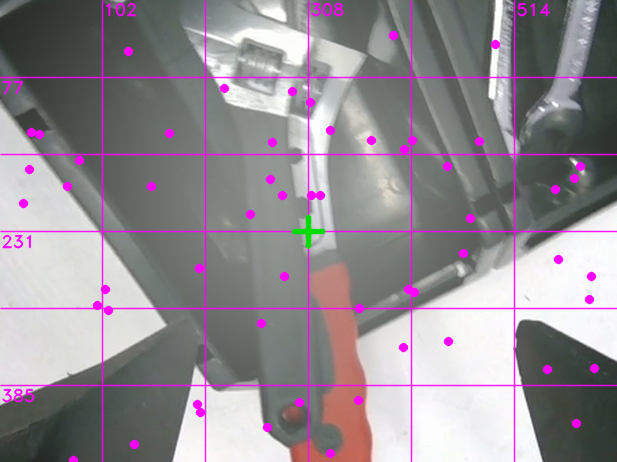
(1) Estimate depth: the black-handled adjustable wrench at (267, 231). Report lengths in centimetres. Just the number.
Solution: 20.1
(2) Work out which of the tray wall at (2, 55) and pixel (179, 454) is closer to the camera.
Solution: tray wall at (2, 55)
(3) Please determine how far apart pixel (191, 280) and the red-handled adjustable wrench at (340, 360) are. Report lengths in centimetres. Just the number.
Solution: 6.6
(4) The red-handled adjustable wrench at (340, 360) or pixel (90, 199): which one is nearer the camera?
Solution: pixel (90, 199)
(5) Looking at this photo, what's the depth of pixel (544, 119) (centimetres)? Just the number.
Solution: 23.9
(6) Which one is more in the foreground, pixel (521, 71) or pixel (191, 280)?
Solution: pixel (191, 280)
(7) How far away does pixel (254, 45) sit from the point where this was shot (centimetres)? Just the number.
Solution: 19.3
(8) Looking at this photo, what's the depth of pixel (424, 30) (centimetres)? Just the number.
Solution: 16.0
